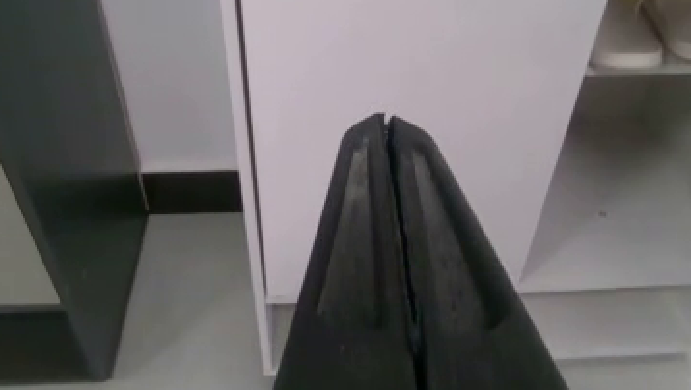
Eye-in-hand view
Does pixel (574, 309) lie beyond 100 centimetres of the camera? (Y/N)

N

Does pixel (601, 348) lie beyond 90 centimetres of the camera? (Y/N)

N

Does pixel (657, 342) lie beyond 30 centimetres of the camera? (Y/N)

Y

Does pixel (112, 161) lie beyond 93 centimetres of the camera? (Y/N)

N

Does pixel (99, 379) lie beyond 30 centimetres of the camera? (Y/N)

Y

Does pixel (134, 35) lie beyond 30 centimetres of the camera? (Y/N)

Y

